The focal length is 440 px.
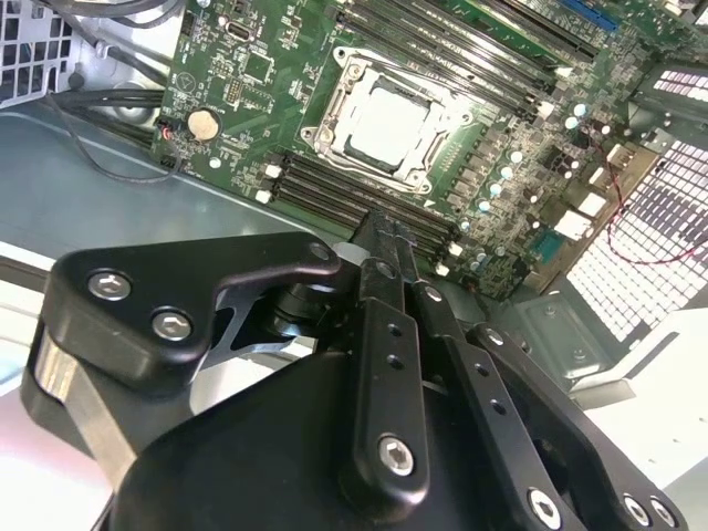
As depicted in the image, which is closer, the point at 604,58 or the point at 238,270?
the point at 238,270

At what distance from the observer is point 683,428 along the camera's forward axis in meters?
0.506

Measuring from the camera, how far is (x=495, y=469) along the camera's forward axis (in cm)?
6.7

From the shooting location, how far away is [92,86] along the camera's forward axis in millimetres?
300

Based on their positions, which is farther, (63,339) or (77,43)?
(77,43)

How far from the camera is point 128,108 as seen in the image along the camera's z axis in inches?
12.01

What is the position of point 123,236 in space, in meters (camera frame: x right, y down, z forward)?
(-0.122, -0.015, 0.232)

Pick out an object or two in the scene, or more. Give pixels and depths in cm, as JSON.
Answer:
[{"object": "cpu", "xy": [384, 120], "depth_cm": 29.2}]

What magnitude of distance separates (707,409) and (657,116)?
1.258 ft

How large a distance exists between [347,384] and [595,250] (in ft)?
0.936

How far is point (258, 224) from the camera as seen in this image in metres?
0.309

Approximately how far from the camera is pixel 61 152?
0.272 m

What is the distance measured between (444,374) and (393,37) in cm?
24.3

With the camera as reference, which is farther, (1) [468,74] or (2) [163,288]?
(1) [468,74]

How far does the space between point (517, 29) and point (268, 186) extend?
181mm

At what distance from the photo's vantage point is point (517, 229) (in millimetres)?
344

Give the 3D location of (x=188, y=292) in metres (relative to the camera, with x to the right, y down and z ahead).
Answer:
(-0.029, 0.005, 0.077)

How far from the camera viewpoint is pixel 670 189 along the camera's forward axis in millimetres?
264
